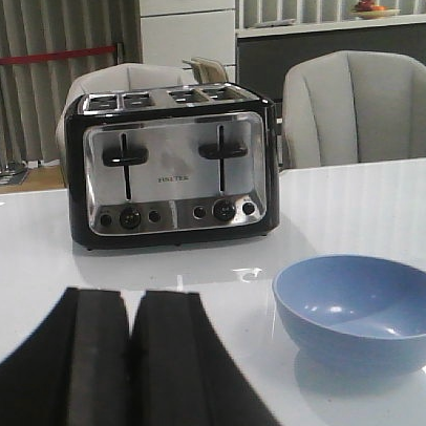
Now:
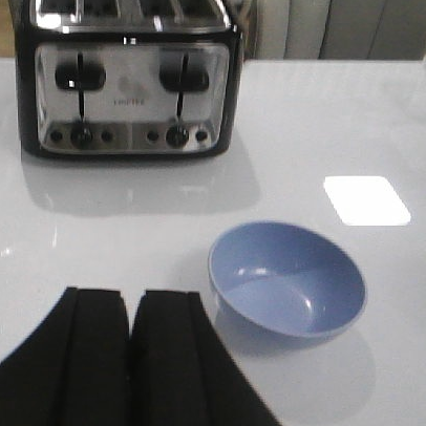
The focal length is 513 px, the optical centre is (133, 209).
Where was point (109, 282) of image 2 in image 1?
hidden
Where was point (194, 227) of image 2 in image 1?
[255, 286]
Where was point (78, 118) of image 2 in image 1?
[125, 200]
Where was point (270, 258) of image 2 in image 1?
[344, 295]
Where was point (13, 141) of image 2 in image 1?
[64, 241]
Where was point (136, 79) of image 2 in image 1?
[177, 153]
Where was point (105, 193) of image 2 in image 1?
[157, 268]
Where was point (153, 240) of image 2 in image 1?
[212, 299]
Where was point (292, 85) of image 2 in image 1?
[334, 181]
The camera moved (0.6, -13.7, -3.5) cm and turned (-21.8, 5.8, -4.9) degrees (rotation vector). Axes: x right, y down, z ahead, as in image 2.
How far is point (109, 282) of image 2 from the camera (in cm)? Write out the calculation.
In image 1: hidden, so can't triangulate
Depth ≈ 50.3 cm
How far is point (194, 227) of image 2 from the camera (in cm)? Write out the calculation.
In image 1: (255, 286)
Lens distortion: small
With the camera's turn undone = (255, 286) rotated by (21.8, -5.8, 4.9) degrees = (203, 97)
Parallax in y = 97 − 227 = -130 px
Pixels from centre = 97 − 209 = -112 px
Depth = (focal length × move down − pixels from centre × move ahead) / parallax = (513 × (-13.7) − (-112) × (-3.5)) / (-130) = (-7028.1 − 392) / (-130) = -7420.1 / (-130) = 57.1 cm
